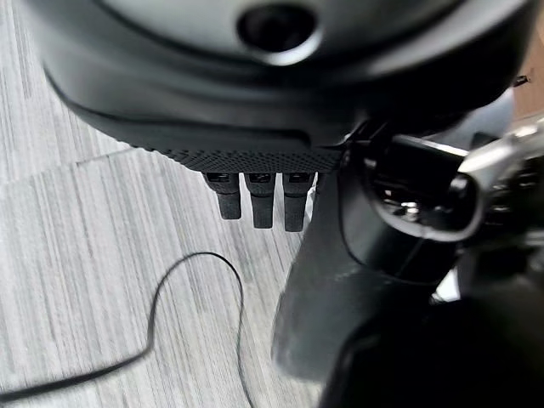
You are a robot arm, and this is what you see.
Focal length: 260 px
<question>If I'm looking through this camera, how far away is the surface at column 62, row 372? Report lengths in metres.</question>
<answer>0.611 metres</answer>
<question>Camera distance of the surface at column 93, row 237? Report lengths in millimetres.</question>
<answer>641 millimetres</answer>
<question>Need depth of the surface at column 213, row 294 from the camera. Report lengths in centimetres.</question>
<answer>64.3 centimetres</answer>
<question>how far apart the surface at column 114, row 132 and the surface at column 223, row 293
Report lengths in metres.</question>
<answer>0.628 metres</answer>
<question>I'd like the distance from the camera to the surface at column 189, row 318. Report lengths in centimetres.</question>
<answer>63.3 centimetres</answer>
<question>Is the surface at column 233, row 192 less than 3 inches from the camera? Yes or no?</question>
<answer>No</answer>
